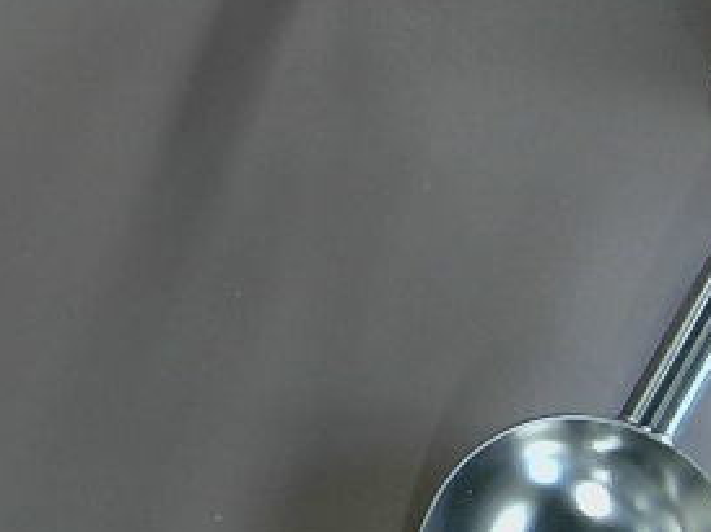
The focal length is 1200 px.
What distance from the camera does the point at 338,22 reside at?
0.439 metres

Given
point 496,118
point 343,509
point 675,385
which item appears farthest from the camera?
point 496,118

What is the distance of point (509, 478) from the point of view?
1.255ft

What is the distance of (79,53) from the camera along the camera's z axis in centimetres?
42.5

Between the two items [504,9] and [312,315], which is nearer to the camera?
[312,315]

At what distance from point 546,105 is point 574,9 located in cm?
3.8

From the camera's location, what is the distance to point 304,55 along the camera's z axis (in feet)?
1.428

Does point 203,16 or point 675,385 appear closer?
point 675,385

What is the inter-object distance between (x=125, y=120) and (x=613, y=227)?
17.6 centimetres

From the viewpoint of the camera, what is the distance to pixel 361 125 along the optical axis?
433mm

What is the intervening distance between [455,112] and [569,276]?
70 mm

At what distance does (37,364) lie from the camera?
0.404 m

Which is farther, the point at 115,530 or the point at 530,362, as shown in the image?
the point at 530,362

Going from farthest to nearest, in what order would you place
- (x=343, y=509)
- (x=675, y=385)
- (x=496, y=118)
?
(x=496, y=118), (x=343, y=509), (x=675, y=385)

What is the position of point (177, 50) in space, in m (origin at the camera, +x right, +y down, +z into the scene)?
(-0.064, -0.077, 0.430)

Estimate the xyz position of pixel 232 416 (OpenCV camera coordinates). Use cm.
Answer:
(-4.2, 5.2, 40.9)

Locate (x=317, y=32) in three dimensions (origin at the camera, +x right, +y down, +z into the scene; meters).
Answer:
(-0.014, -0.084, 0.437)

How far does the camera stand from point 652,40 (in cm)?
45.2

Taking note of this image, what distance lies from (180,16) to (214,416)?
0.474 ft

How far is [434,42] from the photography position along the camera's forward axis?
0.442 m

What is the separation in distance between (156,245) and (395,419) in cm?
10.3

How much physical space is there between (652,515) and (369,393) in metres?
0.098

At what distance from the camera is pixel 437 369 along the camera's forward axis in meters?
0.420
